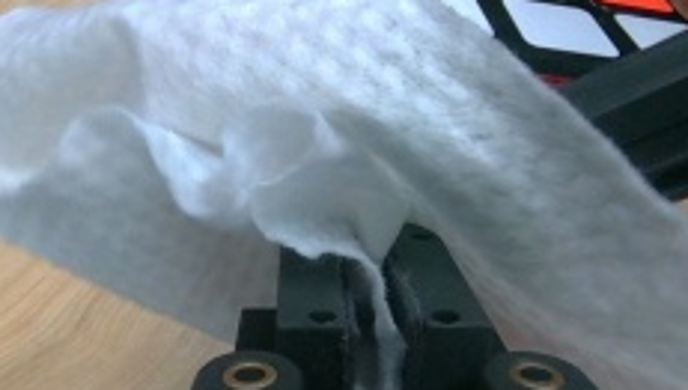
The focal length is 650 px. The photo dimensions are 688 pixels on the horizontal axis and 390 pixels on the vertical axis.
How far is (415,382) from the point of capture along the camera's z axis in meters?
0.077

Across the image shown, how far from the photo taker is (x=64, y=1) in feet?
1.108

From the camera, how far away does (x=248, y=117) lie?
8.4cm

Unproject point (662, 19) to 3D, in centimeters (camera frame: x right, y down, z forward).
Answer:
(5.0, -2.7, 10.8)

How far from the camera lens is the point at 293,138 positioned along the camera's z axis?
0.276ft

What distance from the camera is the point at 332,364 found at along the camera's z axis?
0.248 ft

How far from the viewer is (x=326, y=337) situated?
0.247 ft

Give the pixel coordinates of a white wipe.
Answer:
(305, 180)

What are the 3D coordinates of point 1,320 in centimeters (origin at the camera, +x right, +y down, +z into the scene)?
(-11.5, 4.2, 20.4)

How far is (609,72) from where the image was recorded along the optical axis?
0.085 metres

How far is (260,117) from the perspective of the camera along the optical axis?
0.084 metres
